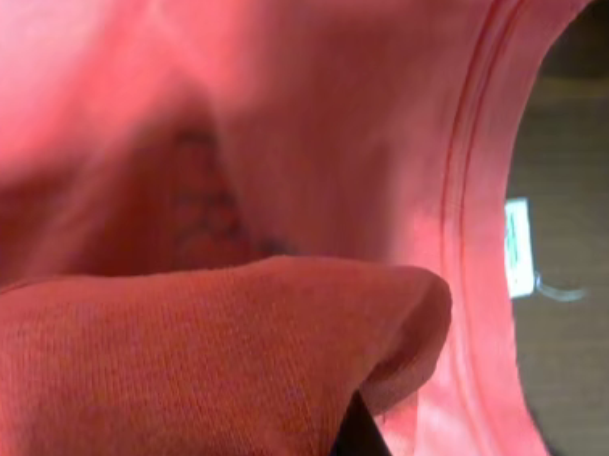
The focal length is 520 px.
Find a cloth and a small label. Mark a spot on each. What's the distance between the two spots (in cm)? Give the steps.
Cloth: at (105, 108), depth ≈ 16.7 cm
Small label: at (521, 273), depth ≈ 18.1 cm
Gap across the image ≈ 14.9 cm
Depth gap = 18.1 - 16.7 = 1.4 cm
Total distance = √(gap across the image² + depth gap²) = √(14.9² + 1.4²) = 15.0 cm
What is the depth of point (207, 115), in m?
0.167
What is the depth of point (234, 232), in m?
0.171
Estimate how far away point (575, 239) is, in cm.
18.1
